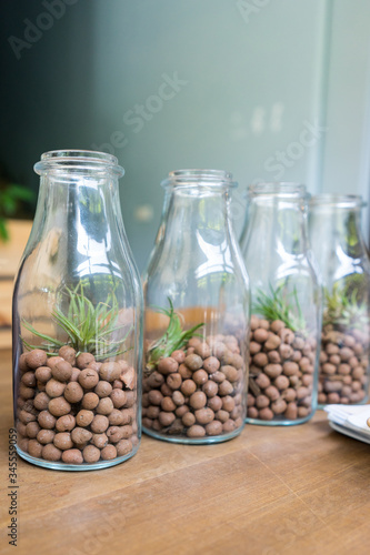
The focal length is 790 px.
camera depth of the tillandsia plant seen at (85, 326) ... 56.3 cm
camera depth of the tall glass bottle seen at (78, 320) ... 56.5 cm
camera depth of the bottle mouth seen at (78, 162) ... 56.1 cm
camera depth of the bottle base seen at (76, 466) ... 55.7 cm
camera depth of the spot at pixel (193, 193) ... 63.5 cm
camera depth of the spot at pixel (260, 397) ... 67.2 cm
